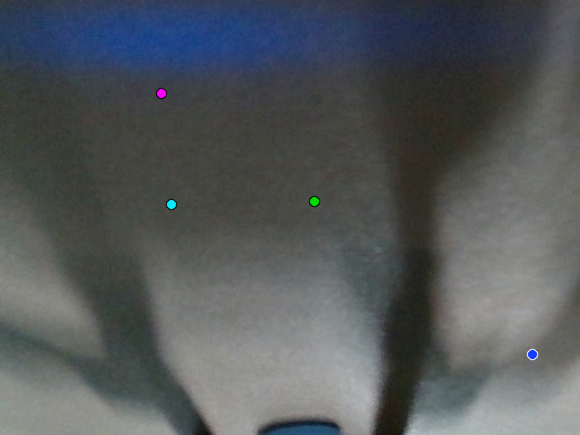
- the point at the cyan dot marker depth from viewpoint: 8.4 cm
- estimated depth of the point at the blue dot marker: 10.7 cm
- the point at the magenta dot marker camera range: 7.0 cm
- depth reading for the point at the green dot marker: 8.1 cm
